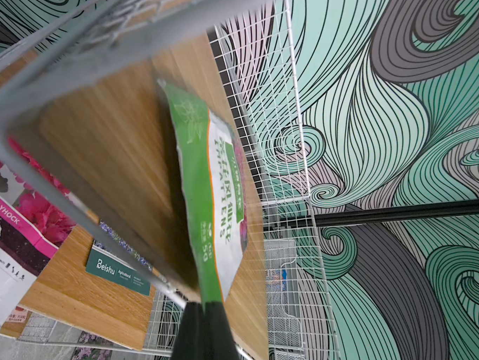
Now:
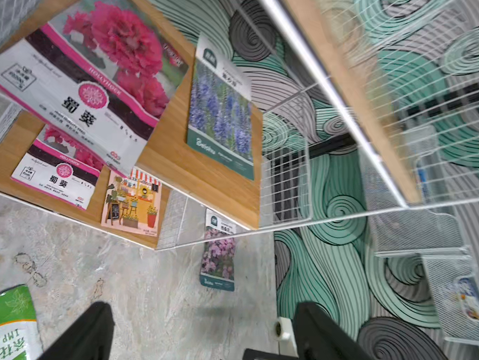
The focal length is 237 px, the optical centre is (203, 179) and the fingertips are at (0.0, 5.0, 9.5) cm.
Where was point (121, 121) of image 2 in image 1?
[9, 258]
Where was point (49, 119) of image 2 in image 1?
out of view
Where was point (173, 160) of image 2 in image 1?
[64, 290]
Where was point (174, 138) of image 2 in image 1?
[73, 263]
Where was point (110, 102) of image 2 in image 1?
[1, 235]
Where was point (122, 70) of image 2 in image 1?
[29, 191]
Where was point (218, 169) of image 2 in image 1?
[114, 289]
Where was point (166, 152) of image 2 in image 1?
[58, 282]
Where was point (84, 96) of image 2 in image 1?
out of view
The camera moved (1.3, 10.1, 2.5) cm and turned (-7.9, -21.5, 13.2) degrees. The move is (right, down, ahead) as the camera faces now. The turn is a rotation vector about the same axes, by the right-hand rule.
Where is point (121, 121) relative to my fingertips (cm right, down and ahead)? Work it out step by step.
Same point in image 1: (9, 258)
Lens distortion: small, but non-square pixels can throw off triangulation
Depth ≈ 21.0 cm
Right of the camera ≈ -7.3 cm
Down from the camera ≈ -4.8 cm
From the fingertips = (right, down, depth) - fingertips = (-7.3, -4.8, 21.0) - (0.0, 5.0, 9.5) = (-7.3, -9.8, 11.5) cm
Between the fingers? no
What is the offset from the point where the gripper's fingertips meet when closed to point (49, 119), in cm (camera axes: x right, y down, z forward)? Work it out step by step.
Same point in image 1: out of view, so can't triangulate
Depth ≈ 17.4 cm
Right of the camera ≈ -11.4 cm
Down from the camera ≈ -4.1 cm
From the fingertips = (right, down, depth) - fingertips = (-11.4, -4.1, 17.4) - (0.0, 5.0, 9.5) = (-11.4, -9.1, 7.9) cm
Between the fingers? no
